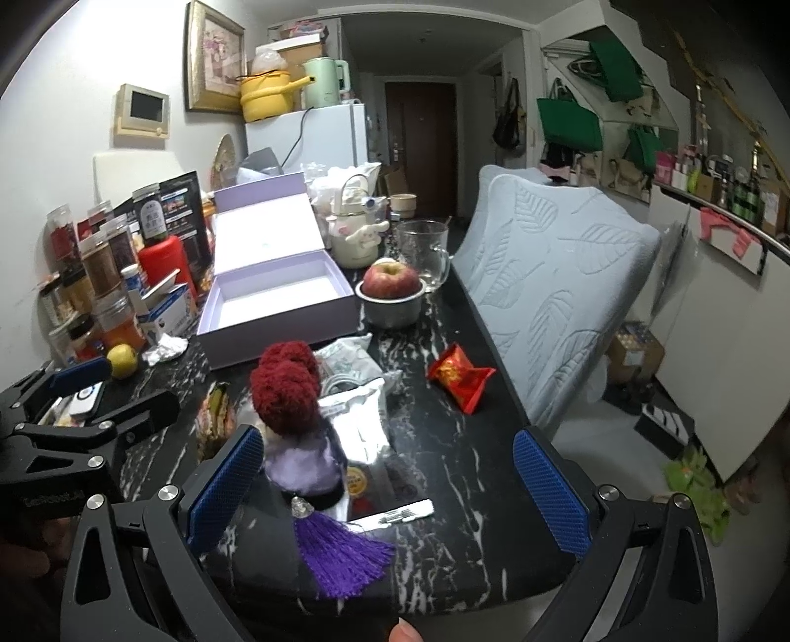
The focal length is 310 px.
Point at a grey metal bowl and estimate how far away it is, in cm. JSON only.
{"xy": [385, 313], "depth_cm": 39.7}
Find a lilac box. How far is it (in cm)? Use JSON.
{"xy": [278, 288], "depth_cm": 55.8}
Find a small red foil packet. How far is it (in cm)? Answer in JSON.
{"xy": [454, 371], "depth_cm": 31.0}
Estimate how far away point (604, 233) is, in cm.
34.8
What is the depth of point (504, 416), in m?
0.29
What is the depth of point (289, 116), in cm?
95.6
